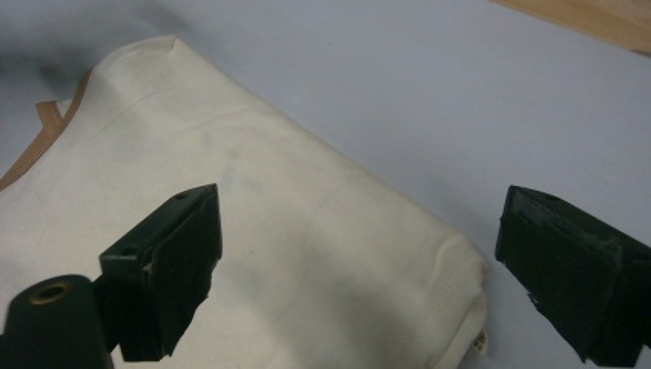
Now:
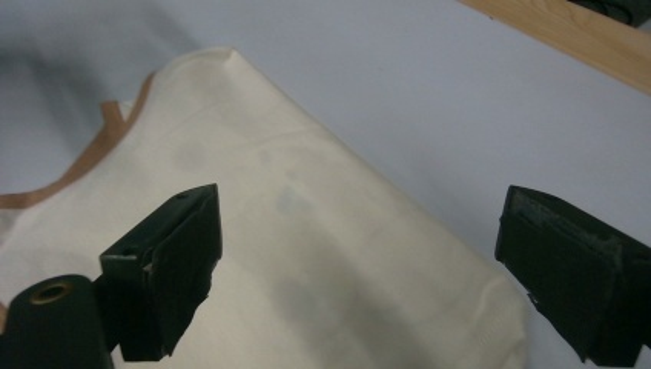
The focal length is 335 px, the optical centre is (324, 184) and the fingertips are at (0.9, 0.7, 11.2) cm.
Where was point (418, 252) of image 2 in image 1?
[369, 219]
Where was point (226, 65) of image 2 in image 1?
[168, 54]
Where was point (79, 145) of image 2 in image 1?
[16, 150]
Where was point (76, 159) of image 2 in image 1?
[12, 164]
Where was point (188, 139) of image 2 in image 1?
[127, 130]
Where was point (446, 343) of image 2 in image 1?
[401, 310]
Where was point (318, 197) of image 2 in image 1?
[262, 173]
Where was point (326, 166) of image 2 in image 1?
[269, 142]
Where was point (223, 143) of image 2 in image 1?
[164, 131]
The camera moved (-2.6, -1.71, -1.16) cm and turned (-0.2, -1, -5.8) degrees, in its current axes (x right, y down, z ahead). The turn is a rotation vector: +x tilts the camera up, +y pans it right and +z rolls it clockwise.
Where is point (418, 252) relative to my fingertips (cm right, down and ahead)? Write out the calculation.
In image 1: (369, 219)
Lens distortion: small
Corrected for the turn = (369, 219) rotated by (0.2, 1, 5.8) degrees = (371, 223)
Disparity in x = 371 - 418 = -47 px
Pixels from centre = 371 - 324 = 47 px
Depth = (focal length * move right - pixels from centre * move ahead) / disparity = (335 * (-2.6) - 47 * (-1.16)) / (-47) = (-871 - (-54.52)) / (-47) = -816.48 / (-47) = 17.4 cm
Right of the camera = (x - centre x) * depth / focal length = (418 - 324) * 17.4 / 335 = 4.9 cm
Down from the camera = (y - centre y) * depth / focal length = (252 - 184) * 17.4 / 335 = 3.5 cm
Offset = (right, down, depth) - fingertips = (4.9, 3.5, 17.4) - (0.9, 0.7, 11.2) = (4.0, 2.8, 6.2) cm
Is that point where the fingertips would close? no
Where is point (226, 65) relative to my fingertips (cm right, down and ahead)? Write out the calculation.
In image 1: (168, 54)
Lens distortion: small
Corrected for the turn = (168, 54) rotated by (0.2, 1, 5.8) degrees = (189, 39)
Disparity in x = 189 - 226 = -37 px
Pixels from centre = 189 - 324 = -135 px
Depth = (focal length * move right - pixels from centre * move ahead) / disparity = (335 * (-2.6) - (-135) * (-1.16)) / (-37) = (-871 - 156.6) / (-37) = -1027.6 / (-37) = 27.8 cm
Right of the camera = (x - centre x) * depth / focal length = (226 - 324) * 27.8 / 335 = -8.1 cm
Down from the camera = (y - centre y) * depth / focal length = (65 - 184) * 27.8 / 335 = -9.9 cm
Offset = (right, down, depth) - fingertips = (-8.1, -9.9, 27.8) - (0.9, 0.7, 11.2) = (-9.0, -10.6, 16.6) cm
Is that point where the fingertips would close? no
